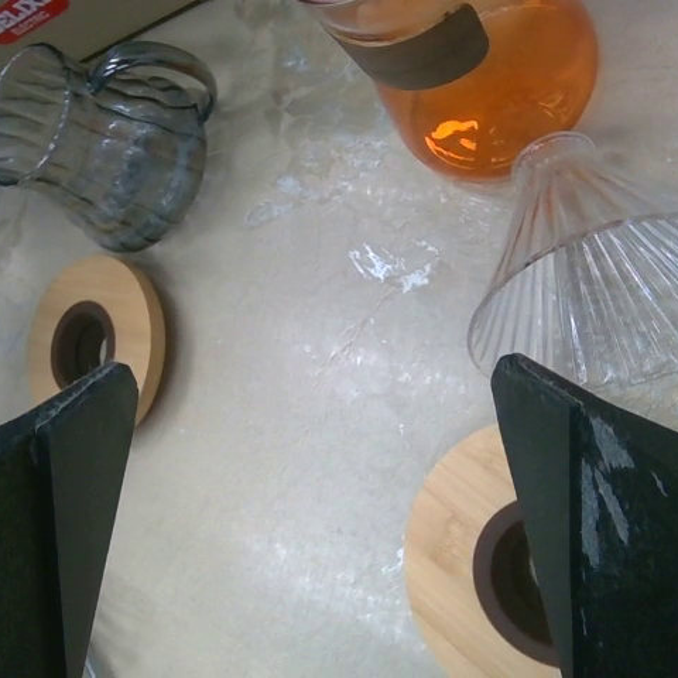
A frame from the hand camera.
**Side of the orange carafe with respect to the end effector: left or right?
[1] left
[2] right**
[2]

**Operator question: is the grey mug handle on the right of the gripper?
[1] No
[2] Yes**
[1]

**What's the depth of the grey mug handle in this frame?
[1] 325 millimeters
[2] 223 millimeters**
[1]

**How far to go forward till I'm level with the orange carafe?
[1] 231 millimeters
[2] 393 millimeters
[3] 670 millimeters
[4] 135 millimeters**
[4]

